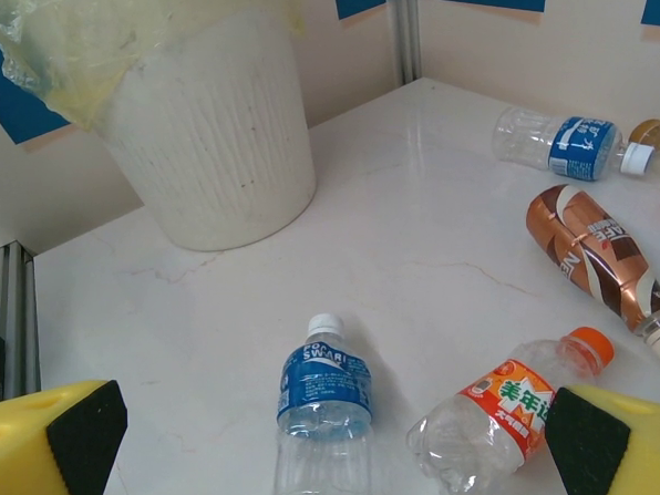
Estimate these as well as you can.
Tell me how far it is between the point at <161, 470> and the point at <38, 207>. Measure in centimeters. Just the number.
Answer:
48.2
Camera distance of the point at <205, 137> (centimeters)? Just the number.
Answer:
41.7
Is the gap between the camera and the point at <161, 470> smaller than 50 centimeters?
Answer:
yep
